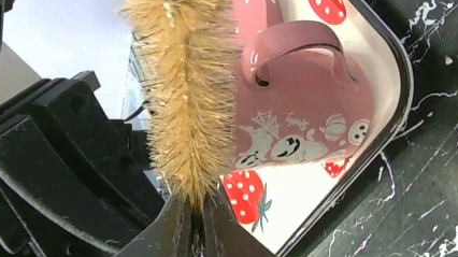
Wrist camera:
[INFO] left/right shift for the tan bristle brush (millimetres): 4 to the left
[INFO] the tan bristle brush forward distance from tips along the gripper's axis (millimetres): 12
